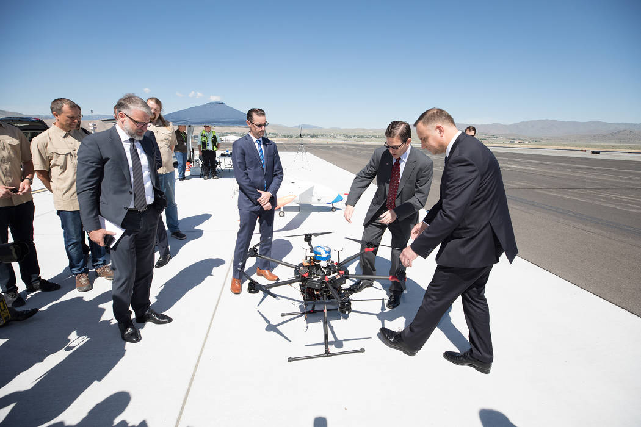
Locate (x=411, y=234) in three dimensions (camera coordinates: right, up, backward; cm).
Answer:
(92, -21, -298)

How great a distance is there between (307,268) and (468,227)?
1457mm

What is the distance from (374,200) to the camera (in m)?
3.62

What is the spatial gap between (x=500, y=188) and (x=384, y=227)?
4.83 ft

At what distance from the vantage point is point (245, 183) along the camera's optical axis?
3596 mm

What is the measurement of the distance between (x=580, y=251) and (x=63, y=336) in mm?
7602

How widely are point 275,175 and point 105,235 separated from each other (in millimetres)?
2025

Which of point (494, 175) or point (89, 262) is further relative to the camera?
point (89, 262)

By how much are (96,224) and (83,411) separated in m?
1.40

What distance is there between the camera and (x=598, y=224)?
7066 millimetres

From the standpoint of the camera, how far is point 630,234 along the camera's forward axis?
21.0ft

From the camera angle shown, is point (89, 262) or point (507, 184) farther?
point (507, 184)

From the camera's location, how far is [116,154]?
8.39 ft

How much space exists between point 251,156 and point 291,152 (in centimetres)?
2897

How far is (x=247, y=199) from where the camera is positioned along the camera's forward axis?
3699mm

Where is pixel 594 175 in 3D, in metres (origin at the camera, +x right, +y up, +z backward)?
(14.62, 2.00, -15.83)

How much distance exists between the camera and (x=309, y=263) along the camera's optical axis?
9.65 feet

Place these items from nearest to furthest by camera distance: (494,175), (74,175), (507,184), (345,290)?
(494,175)
(345,290)
(74,175)
(507,184)

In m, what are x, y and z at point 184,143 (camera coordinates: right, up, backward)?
(-5.01, 2.60, -10.94)

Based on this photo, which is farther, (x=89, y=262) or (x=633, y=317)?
(x=89, y=262)

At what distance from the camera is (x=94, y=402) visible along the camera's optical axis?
2168 millimetres

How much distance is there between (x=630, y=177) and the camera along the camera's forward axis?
15578 millimetres

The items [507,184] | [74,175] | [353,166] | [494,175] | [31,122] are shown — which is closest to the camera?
[494,175]
